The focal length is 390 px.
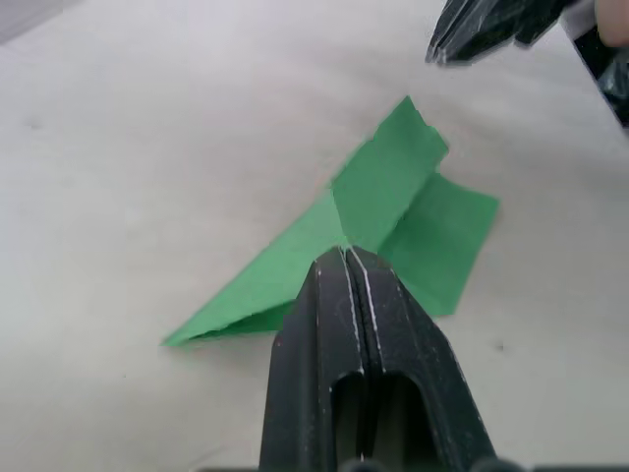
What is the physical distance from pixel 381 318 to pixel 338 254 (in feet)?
0.07

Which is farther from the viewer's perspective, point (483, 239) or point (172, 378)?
point (483, 239)

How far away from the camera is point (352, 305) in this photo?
0.07 metres

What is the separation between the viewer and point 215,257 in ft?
0.51

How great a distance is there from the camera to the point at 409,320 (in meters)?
0.07

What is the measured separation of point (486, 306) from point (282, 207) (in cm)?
9.6

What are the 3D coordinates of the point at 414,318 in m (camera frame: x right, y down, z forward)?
(0.017, 0.014, 0.067)

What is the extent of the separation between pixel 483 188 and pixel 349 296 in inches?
6.29

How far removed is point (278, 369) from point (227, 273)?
95mm

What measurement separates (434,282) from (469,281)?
0.02 m

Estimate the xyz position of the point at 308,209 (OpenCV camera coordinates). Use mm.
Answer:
(-3, -11, 175)

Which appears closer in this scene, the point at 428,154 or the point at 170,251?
the point at 170,251

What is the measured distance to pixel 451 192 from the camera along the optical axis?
19.1 cm

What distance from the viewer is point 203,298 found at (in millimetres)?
143

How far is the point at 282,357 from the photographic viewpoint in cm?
6.1

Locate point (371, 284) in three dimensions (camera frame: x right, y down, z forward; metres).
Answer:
(0.010, 0.009, 0.071)

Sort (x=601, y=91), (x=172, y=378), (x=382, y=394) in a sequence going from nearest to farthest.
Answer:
(x=382, y=394)
(x=172, y=378)
(x=601, y=91)

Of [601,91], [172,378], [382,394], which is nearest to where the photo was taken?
[382,394]

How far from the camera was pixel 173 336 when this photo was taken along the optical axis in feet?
0.43

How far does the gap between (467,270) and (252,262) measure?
9.1 cm

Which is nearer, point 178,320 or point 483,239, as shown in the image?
point 178,320

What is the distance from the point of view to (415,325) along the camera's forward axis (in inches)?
2.59

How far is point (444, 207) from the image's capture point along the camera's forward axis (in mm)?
182
